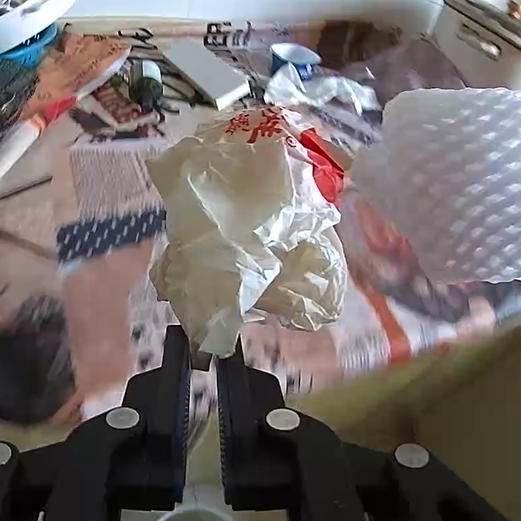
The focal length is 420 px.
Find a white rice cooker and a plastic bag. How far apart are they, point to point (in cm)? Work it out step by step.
White rice cooker: pixel (494, 50), depth ≈ 45.6 cm
Plastic bag: pixel (251, 187), depth ≈ 11.7 cm
Offset across the image ≈ 48.6 cm
Depth offset = 45.6 − 11.7 = 33.9 cm
Straight-line distance = √(offset across the image² + depth offset²) = √(48.6² + 33.9²) = 59.3 cm
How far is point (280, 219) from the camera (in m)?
0.113
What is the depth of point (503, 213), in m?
0.132
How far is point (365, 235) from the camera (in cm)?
37.7
